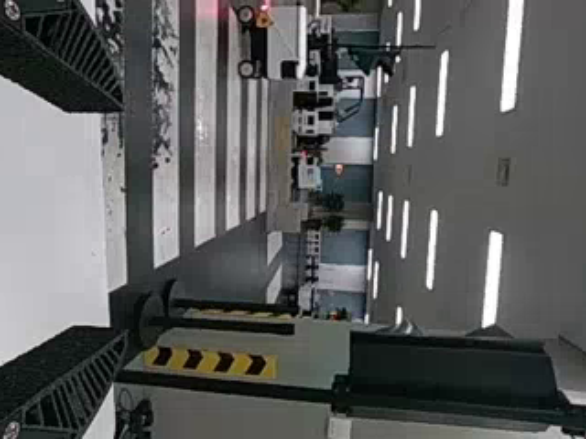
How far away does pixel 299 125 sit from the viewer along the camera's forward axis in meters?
8.98

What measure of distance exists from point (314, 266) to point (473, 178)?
1020.5 centimetres

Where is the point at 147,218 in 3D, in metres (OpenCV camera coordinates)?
(-0.860, -0.006, 2.304)

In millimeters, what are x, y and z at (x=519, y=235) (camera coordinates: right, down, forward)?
(1941, 134, 3504)

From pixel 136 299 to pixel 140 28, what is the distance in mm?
1504

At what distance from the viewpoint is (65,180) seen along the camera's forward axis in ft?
1.55

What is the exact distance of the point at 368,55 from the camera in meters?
6.16

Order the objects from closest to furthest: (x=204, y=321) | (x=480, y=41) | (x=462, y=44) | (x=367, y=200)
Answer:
(x=204, y=321) < (x=480, y=41) < (x=462, y=44) < (x=367, y=200)

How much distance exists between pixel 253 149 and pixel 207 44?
80.85 inches

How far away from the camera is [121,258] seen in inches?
80.17

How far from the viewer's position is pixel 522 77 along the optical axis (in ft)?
11.71

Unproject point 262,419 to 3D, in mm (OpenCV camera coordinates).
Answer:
(-175, 1148, 2265)

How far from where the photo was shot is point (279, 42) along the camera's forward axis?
416.1cm

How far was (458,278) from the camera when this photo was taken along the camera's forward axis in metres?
4.99

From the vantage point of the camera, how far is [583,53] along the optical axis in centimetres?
274.4

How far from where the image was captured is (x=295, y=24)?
13.486ft

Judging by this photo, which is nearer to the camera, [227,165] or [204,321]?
[204,321]

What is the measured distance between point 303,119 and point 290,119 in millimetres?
1452

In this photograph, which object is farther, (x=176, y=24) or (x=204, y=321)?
(x=176, y=24)

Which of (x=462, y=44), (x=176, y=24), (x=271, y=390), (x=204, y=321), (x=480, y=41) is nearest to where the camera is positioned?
(x=271, y=390)

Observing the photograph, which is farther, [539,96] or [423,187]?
[423,187]

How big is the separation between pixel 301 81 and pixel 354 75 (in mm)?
2995

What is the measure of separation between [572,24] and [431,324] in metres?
4.41
